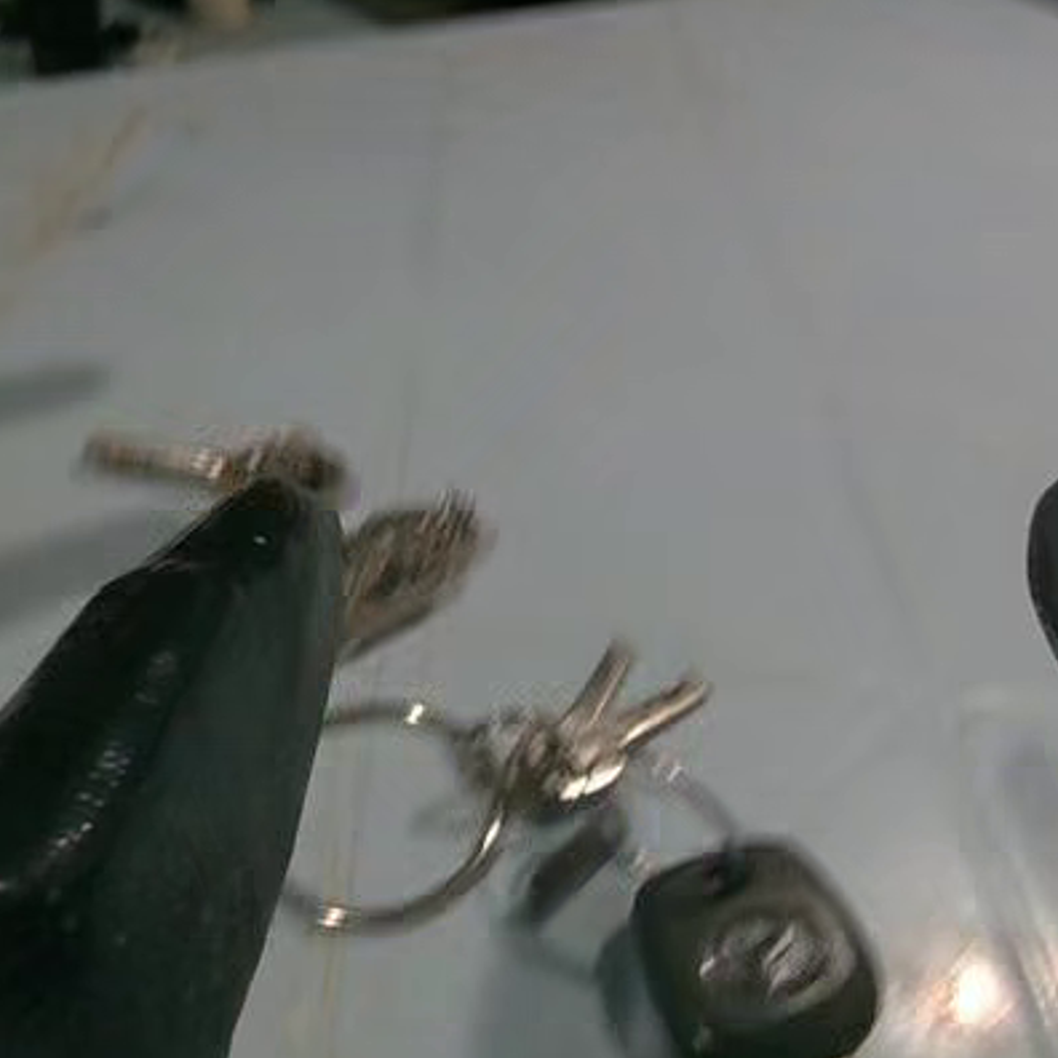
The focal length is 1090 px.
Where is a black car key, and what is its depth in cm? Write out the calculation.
Position in the image: (757, 963)
Edges: (659, 1010), (852, 919)
Apparent span = √((852 − 659)² + (1010 − 919)²) = 213 px
True span ≈ 3.1 cm
Distance from the camera = focal length × true span / apparent span = 1090 × 3.1 / 213 = 15.9 cm
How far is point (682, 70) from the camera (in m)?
0.51
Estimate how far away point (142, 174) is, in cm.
34.0
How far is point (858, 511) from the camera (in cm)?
25.9
